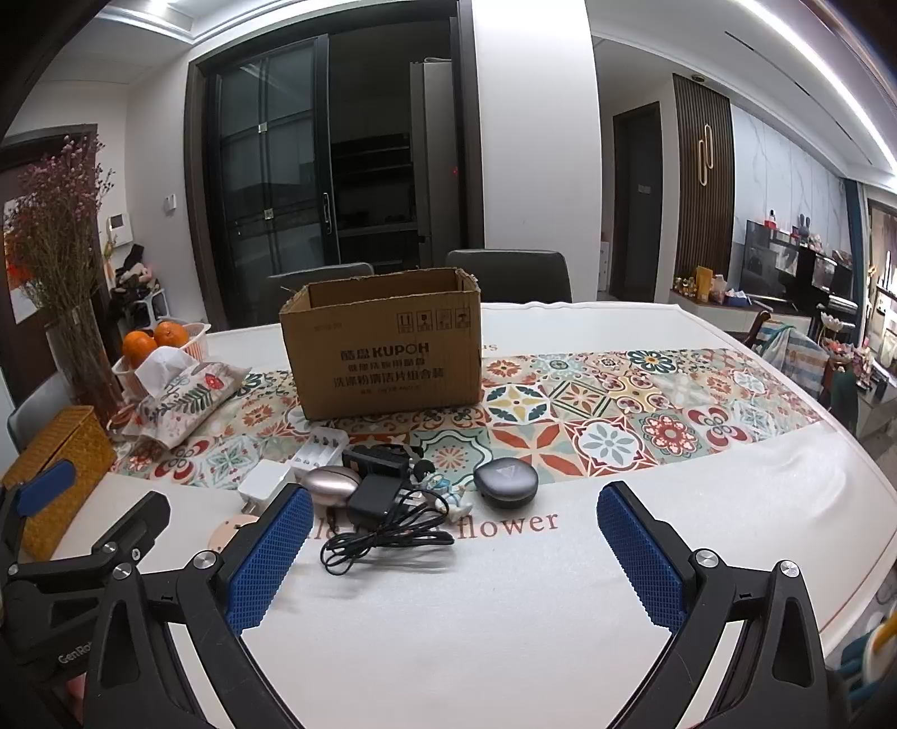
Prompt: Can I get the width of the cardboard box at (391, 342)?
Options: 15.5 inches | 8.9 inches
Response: 8.9 inches

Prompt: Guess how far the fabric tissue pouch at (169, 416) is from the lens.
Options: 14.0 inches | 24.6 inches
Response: 14.0 inches

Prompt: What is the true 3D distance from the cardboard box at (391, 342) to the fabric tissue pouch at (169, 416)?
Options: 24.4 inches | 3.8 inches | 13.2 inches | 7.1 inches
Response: 13.2 inches

